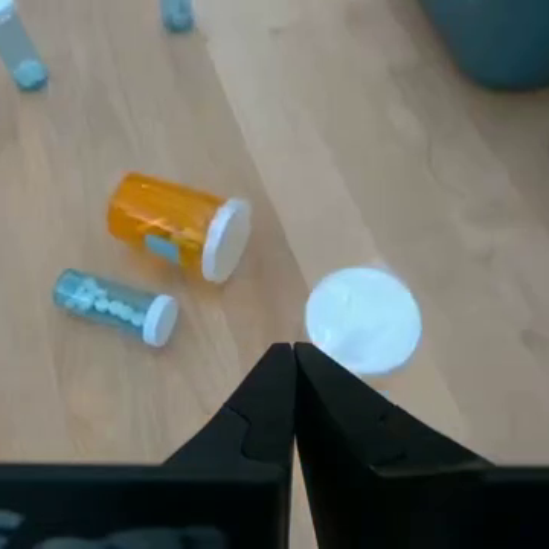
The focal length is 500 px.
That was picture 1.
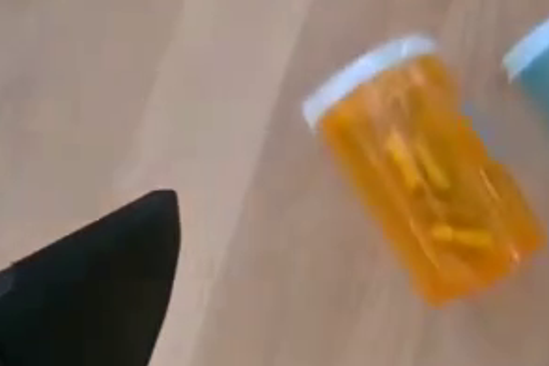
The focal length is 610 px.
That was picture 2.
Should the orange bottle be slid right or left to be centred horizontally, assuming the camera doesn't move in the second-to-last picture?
Right
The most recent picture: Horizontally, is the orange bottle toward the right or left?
Right
